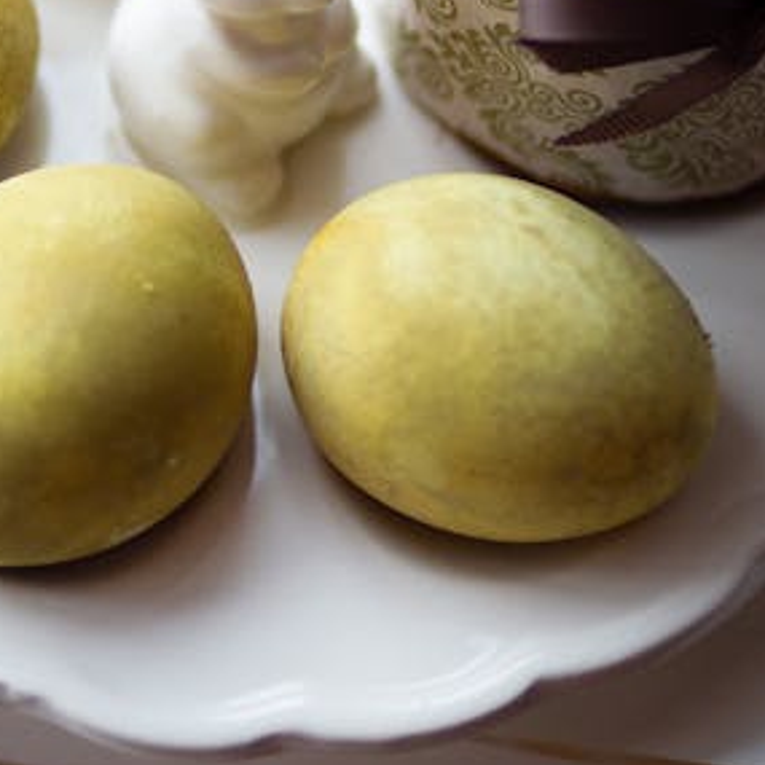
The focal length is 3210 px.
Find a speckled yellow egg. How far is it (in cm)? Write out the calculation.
Pixel: (497, 361)
Opposite edges: (293, 280), (707, 441)
Apparent span = √((707 − 293)² + (441 − 280)²) = 444 px
Physical span ≈ 5.9 cm
Depth = focal length × physical span ÷ apparent span = 3210 × 5.9 ÷ 444 = 42.7 cm
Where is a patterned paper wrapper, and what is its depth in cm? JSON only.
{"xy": [551, 103], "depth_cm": 45.2}
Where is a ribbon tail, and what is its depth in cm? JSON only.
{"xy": [675, 92], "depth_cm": 43.9}
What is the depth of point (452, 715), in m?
0.42
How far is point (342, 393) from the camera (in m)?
0.43
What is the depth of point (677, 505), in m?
0.44
